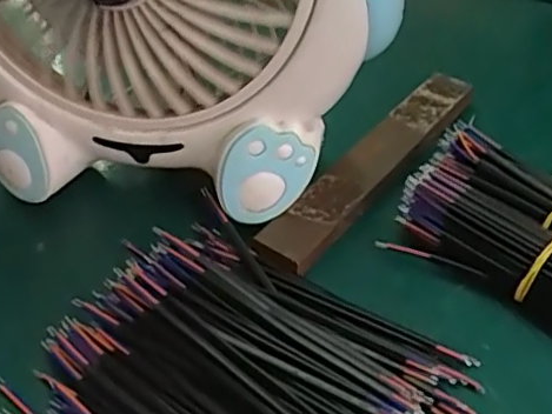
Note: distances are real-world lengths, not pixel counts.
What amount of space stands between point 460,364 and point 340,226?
0.307 ft

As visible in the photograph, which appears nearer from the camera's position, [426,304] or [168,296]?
[168,296]

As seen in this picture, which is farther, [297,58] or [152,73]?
[152,73]

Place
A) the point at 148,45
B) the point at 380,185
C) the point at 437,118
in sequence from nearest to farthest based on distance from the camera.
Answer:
1. the point at 148,45
2. the point at 380,185
3. the point at 437,118

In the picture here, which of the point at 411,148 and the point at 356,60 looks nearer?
the point at 356,60

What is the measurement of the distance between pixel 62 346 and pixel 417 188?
19.3cm

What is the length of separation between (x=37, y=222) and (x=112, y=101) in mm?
84

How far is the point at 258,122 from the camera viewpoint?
1.086 feet

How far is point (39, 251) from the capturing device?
0.357 m

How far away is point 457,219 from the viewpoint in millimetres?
340

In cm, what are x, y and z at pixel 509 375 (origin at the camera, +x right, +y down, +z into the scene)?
(10.5, 7.6, 30.8)

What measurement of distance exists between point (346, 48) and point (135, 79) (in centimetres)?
11.4

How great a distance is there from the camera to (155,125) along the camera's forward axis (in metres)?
0.351

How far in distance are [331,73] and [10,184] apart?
19.0cm

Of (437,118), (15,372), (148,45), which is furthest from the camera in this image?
(437,118)

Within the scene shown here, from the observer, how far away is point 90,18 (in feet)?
0.979

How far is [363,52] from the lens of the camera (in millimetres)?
321

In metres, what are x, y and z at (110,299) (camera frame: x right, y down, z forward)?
(-0.079, 0.044, 0.314)

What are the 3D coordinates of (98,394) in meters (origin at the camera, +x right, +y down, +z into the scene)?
(-0.078, 0.082, 0.289)

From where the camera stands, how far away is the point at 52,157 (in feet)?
1.218

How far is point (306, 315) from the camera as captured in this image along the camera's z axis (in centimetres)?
31.5

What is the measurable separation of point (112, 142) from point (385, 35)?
0.153 m

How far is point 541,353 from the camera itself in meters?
0.318
